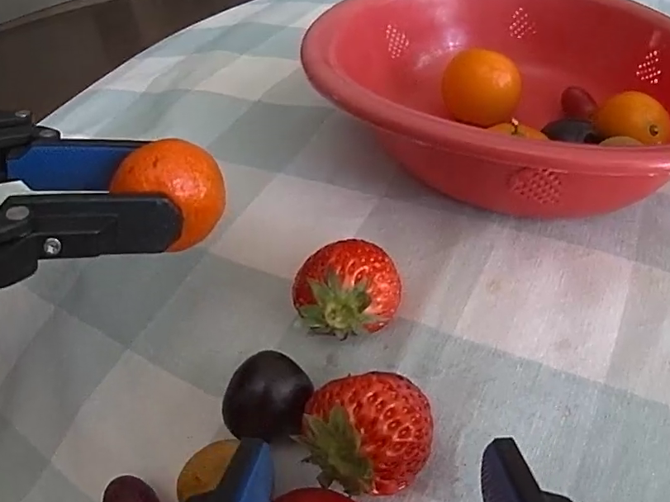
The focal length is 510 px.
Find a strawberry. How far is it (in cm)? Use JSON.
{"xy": [364, 424], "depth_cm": 12.2}
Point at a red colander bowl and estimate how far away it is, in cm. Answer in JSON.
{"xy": [378, 51], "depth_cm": 22.6}
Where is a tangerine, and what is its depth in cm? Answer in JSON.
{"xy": [181, 171], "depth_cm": 14.1}
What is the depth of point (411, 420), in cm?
12.5
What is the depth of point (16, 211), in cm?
10.7
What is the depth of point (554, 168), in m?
0.129
